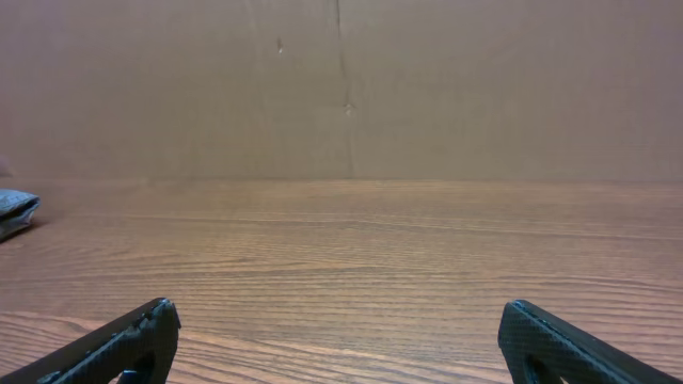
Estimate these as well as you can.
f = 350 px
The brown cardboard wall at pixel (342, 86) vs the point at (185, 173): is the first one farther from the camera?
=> no
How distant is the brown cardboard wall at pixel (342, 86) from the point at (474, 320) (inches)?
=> 15.8 in
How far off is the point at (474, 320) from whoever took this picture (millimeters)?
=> 325 mm
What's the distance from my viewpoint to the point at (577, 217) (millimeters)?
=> 472 mm
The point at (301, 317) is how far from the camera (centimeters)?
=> 34.6 cm
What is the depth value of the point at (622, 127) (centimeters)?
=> 52.2 cm
